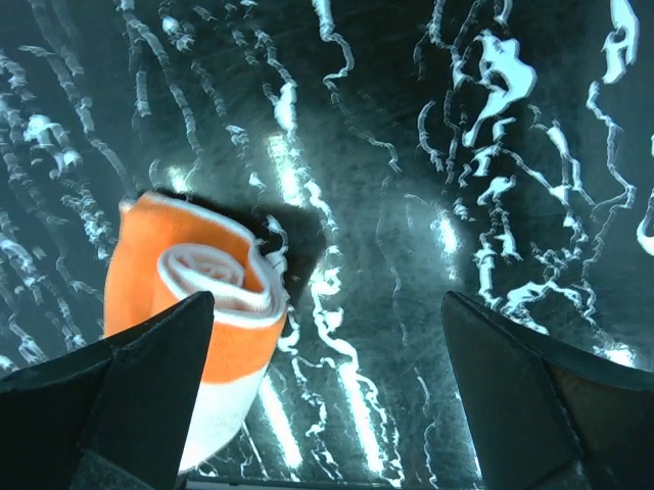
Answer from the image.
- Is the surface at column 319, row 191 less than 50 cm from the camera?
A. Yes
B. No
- A
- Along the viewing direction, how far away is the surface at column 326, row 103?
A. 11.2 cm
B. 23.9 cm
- B
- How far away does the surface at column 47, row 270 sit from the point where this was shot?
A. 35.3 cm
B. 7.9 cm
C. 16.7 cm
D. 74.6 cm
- A
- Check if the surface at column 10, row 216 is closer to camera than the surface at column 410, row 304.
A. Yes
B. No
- B
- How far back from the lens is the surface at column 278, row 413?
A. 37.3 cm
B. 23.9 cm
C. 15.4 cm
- A
